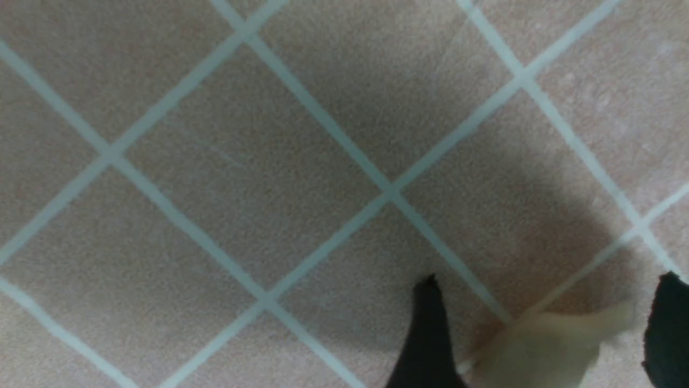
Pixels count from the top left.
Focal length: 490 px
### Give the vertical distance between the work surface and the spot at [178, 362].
0.0 inches

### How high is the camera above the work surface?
4.7 inches

